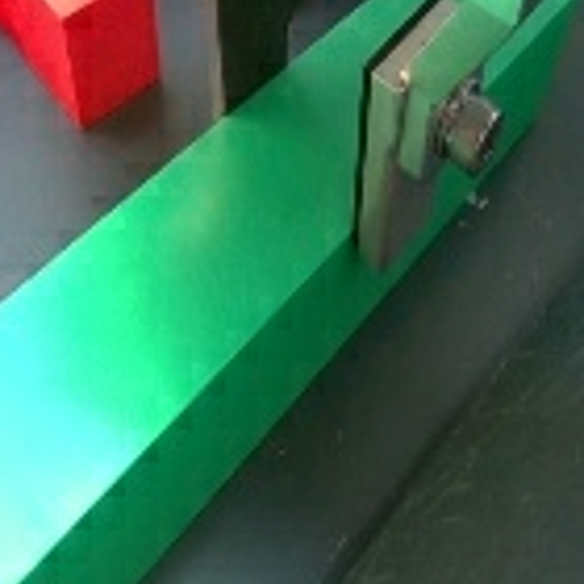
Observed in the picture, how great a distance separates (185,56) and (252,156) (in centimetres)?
7.7

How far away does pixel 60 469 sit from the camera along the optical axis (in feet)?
0.375

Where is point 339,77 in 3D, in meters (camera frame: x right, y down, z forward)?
(0.012, -0.042, 0.168)

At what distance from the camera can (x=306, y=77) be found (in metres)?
0.167

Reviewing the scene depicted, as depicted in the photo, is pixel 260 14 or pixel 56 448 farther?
pixel 260 14

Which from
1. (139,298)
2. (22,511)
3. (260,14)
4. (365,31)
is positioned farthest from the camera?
(365,31)

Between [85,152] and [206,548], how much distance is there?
0.099 meters

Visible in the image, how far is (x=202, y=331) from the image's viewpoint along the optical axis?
13.0cm

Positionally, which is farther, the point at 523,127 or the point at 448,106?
the point at 523,127

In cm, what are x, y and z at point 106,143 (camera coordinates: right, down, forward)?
(-5.6, -3.4, 19.5)

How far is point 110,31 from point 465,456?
13.1 centimetres

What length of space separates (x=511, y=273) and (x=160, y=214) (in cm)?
9.9

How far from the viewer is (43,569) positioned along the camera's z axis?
10.9 cm

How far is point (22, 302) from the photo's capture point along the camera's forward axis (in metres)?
0.129

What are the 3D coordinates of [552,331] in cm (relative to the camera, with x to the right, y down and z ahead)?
(6.3, 0.7, 15.8)

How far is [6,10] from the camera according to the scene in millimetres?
206

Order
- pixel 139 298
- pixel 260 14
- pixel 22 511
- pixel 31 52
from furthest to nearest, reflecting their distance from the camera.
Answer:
pixel 31 52
pixel 260 14
pixel 139 298
pixel 22 511

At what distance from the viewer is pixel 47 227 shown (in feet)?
0.588

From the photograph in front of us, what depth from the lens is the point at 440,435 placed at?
15.9cm

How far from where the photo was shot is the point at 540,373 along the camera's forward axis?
14.8 centimetres

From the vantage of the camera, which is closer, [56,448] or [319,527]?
[56,448]
